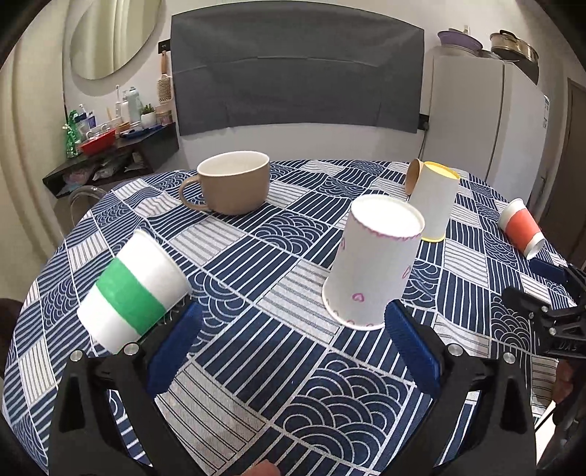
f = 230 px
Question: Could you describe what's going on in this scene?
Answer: Several cups are spread over a table with a navy and white patterned cloth, some upright and some lying on their sides. Dark gripper fingers with blue pads reach in from the bottom, and another gripper shows at the right edge. Behind the table are a dark covered panel, a white cabinet with pots on top, a round mirror and a cluttered side stand.

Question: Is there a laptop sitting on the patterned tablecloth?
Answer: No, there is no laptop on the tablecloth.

Question: what's the real distance the spot at pixel column 393, row 352 to the table at column 278, row 396
Answer in centimeters. Tell me briefly.
Answer: Close to 9.5 cm.

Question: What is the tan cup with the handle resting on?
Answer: It is resting on a table covered with a navy and white patterned cloth.

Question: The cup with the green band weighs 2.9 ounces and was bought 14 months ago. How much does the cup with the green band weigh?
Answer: 2.9 ounces

